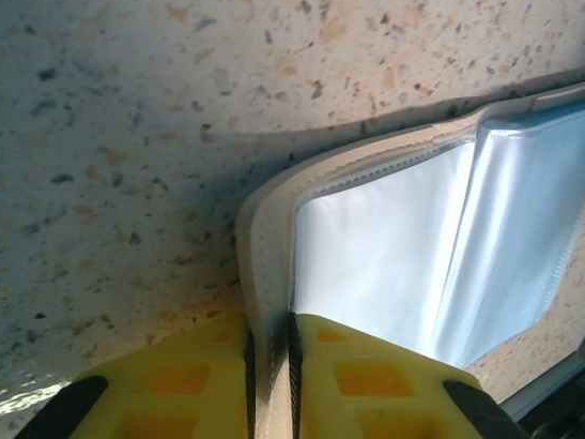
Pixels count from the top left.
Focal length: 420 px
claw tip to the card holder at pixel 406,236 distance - 1.6 inches
